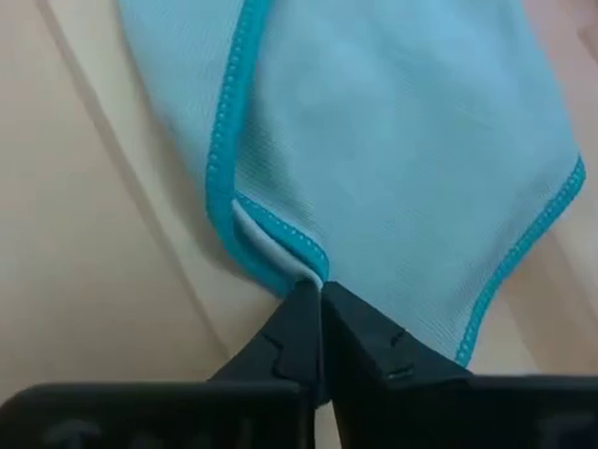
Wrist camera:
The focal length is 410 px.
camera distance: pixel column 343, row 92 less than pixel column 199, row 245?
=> no
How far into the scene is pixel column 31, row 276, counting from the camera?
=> roughly 9.0 centimetres
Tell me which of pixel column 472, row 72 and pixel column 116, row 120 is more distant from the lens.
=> pixel column 472, row 72
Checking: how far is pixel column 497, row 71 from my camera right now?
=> roughly 14.9 centimetres
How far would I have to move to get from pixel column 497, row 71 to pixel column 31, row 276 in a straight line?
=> roughly 16.0 centimetres
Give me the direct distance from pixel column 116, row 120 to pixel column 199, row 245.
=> roughly 4.0 centimetres
